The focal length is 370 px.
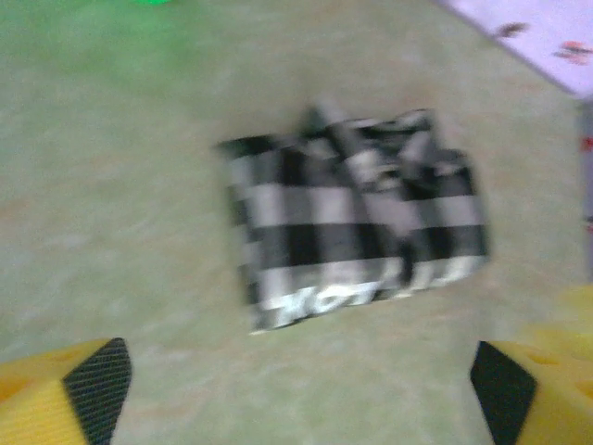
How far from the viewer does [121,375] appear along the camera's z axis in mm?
91

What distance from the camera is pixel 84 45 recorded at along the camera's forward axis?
0.969 feet

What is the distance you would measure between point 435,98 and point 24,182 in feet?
1.591

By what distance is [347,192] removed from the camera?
35.7 cm

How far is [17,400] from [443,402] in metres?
0.470

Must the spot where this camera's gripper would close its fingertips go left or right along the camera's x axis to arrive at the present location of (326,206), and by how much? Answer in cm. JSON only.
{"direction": "right", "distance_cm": 2.7}

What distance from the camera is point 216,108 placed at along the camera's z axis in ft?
1.129

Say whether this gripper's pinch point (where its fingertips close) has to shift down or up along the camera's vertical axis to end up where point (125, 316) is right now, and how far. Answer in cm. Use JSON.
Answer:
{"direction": "down", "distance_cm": 4.4}

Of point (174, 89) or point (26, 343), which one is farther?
point (174, 89)

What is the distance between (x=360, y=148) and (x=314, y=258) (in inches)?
5.27

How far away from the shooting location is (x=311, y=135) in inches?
14.71

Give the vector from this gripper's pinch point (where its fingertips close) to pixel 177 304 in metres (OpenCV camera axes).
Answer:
(-0.100, 0.039, 0.207)

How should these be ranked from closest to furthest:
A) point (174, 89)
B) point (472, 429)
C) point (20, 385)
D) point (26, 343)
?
point (20, 385) < point (26, 343) < point (174, 89) < point (472, 429)

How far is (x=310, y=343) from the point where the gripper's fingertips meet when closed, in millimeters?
277

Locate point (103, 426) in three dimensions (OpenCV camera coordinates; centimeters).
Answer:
(-4.4, 4.7, 8.3)

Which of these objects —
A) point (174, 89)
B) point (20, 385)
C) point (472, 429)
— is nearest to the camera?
point (20, 385)

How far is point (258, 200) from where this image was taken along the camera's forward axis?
0.310 meters

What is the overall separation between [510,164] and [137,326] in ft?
1.885

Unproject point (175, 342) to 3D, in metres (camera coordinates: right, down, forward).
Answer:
(-0.099, 0.099, 0.297)

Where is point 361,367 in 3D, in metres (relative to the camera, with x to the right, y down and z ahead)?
(0.069, 0.153, 0.382)

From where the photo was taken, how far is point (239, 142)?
329 mm

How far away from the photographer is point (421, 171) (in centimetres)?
40.5

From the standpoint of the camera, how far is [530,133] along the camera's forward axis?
0.620 metres

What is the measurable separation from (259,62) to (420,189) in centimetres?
21.8

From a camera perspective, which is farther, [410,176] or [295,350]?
[410,176]

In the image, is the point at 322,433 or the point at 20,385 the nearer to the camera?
the point at 20,385

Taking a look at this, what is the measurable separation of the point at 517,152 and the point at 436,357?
370 millimetres
